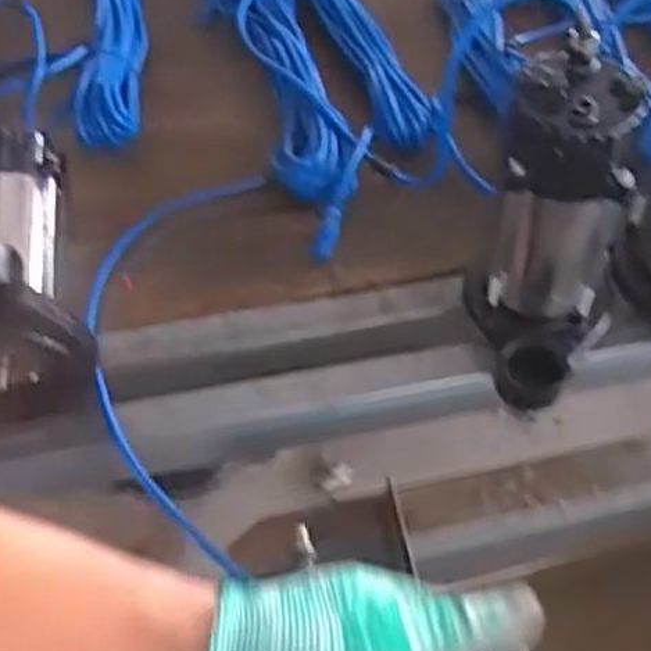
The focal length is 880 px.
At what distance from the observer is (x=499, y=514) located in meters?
0.634

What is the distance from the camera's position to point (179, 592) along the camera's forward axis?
33.5cm

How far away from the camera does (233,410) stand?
0.688m

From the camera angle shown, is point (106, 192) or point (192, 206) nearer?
point (192, 206)

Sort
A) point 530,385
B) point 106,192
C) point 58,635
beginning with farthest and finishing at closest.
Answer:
point 106,192, point 530,385, point 58,635

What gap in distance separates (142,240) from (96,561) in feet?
1.602

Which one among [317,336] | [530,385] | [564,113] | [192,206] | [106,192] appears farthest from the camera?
[106,192]

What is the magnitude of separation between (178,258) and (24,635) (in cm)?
49.8

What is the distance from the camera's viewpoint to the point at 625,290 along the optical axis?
2.441 feet

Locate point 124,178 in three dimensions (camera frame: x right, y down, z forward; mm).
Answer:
(-201, -149, 900)

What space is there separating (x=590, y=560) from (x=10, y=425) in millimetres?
465

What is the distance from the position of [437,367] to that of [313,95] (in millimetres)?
290

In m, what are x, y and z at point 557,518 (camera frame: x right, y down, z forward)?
(0.173, 0.144, 0.649)

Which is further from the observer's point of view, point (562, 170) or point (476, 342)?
point (476, 342)

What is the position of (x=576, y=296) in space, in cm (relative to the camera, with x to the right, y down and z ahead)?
(19.5, -2.3, 66.3)

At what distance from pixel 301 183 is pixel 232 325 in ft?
0.477

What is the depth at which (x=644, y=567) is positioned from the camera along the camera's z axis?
720 mm

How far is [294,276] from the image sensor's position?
0.761 m

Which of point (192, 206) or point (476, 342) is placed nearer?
point (476, 342)

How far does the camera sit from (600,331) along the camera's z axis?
2.293 feet

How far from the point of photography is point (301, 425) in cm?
70.6

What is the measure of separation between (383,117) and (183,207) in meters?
0.210

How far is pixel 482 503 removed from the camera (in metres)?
0.637
